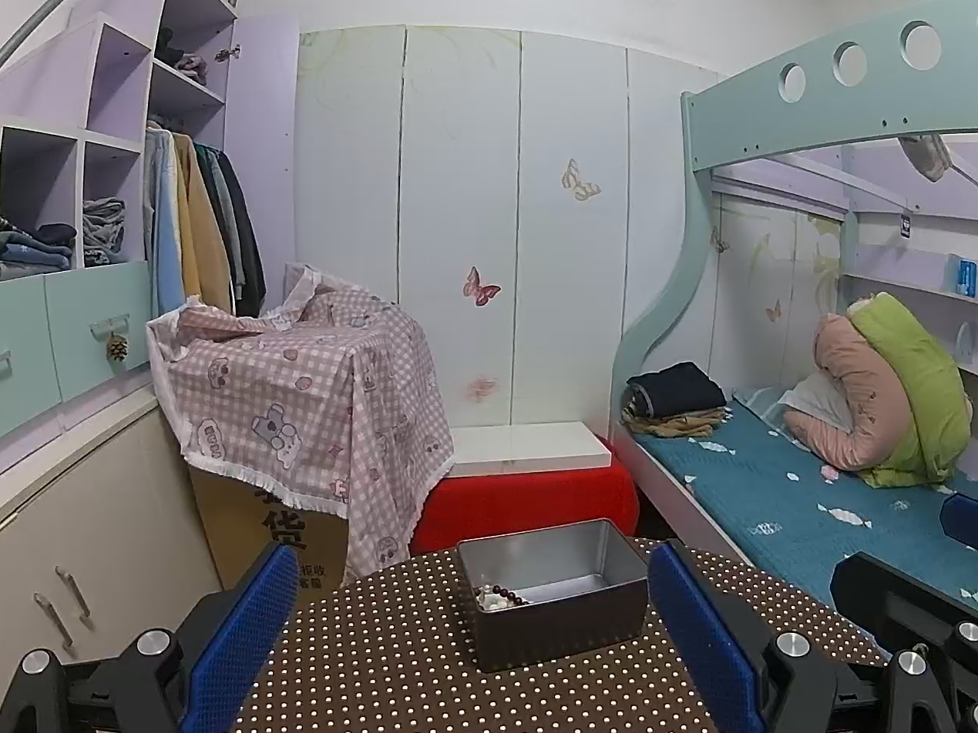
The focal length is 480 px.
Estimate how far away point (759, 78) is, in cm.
94.2
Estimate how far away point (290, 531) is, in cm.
100.3
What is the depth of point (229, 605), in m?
0.08
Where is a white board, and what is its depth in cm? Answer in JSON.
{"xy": [459, 97], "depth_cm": 136.6}
